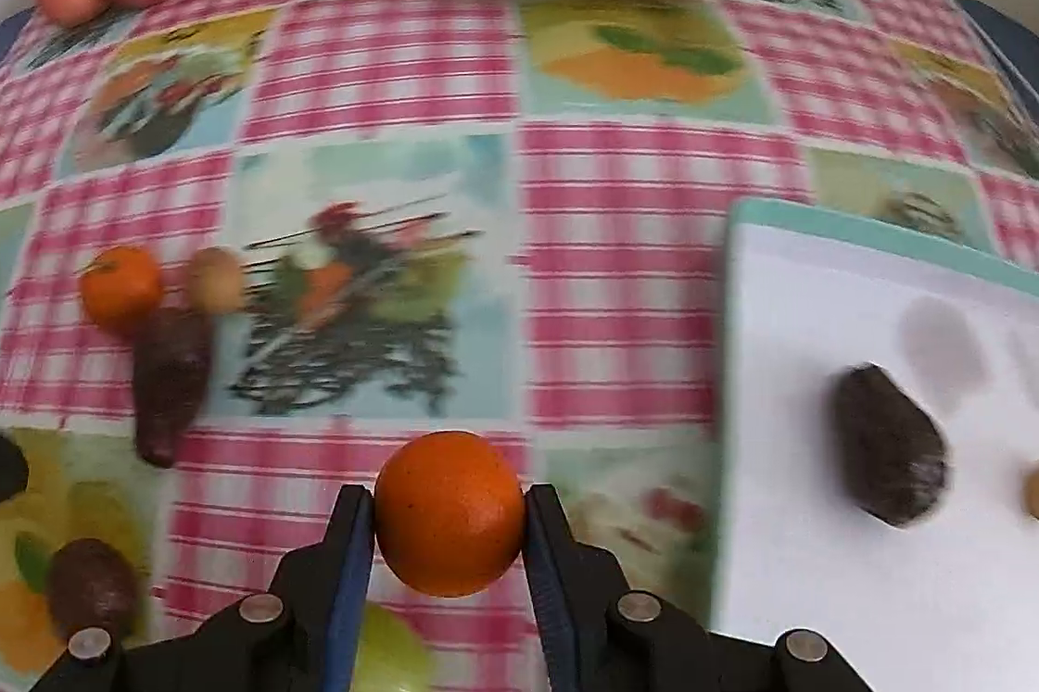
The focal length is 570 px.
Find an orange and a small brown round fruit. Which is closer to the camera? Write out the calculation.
Orange: at (451, 507), depth ≈ 10.5 cm
Small brown round fruit: at (214, 273), depth ≈ 19.0 cm
Depths: 10.5 < 19.0
Closer to the camera: orange
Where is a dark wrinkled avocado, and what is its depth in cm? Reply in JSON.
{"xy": [894, 453], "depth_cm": 13.1}
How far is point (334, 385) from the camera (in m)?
0.19
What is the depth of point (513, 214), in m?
0.21
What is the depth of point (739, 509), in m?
0.16
